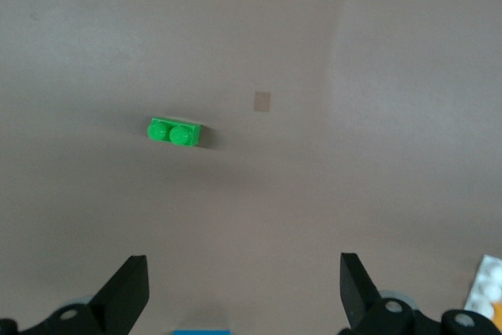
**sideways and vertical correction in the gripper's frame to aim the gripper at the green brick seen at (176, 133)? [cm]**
Move the gripper 11.4 cm to the left and 4.3 cm up.

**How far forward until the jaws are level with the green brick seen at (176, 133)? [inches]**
11.4 in ahead.

